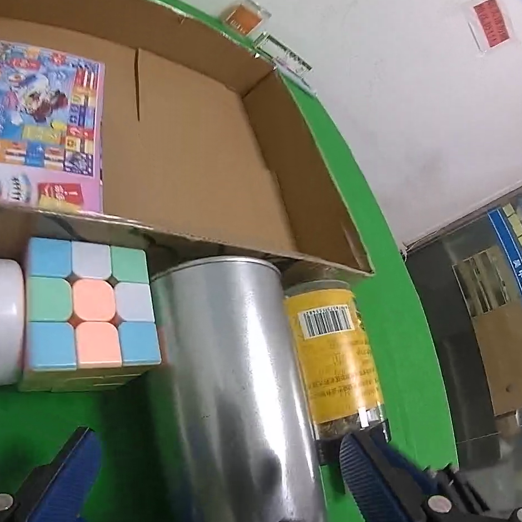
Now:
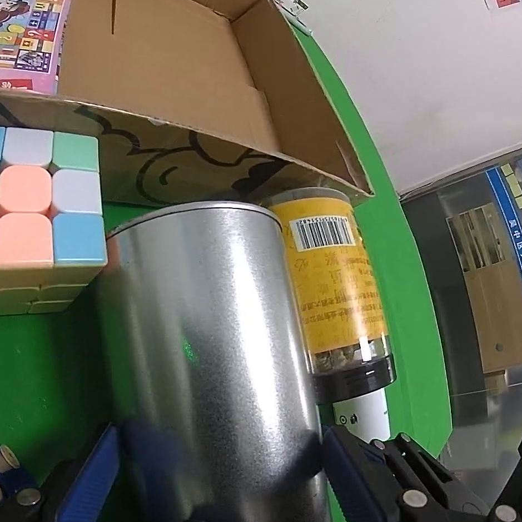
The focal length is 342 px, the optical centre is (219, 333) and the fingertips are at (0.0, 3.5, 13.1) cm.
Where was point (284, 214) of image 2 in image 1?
[293, 305]
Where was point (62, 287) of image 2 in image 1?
[121, 376]
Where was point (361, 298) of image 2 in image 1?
[358, 375]
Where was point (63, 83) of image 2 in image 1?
[106, 188]
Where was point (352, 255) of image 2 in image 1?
[351, 339]
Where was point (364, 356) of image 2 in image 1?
[362, 423]
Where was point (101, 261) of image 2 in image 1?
[156, 360]
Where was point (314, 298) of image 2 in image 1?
[318, 378]
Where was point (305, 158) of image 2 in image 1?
[313, 250]
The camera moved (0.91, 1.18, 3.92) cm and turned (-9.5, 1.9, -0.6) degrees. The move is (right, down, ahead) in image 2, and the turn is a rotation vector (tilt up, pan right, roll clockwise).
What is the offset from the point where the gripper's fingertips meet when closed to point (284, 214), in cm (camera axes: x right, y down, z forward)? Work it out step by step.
Same point in image 1: (293, 305)
Lens distortion: too large to triangulate
Estimated depth ≈ 17.9 cm
Right of the camera ≈ 3.6 cm
Down from the camera ≈ -6.6 cm
From the fingertips = (right, down, depth) − fingertips = (3.6, -6.6, 17.9) − (0.0, 3.5, 13.1) = (3.6, -10.1, 4.8) cm
Would closing now pinch that exact spot? no
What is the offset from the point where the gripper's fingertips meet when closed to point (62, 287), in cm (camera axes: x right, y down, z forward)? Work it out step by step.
Same point in image 1: (121, 376)
Lens distortion: too large to triangulate
Estimated depth ≈ 12.6 cm
Right of the camera ≈ -6.3 cm
Down from the camera ≈ -1.9 cm
From the fingertips = (right, down, depth) − fingertips = (-6.3, -1.9, 12.6) − (0.0, 3.5, 13.1) = (-6.3, -5.4, -0.5) cm
Would closing now pinch that exact spot? no
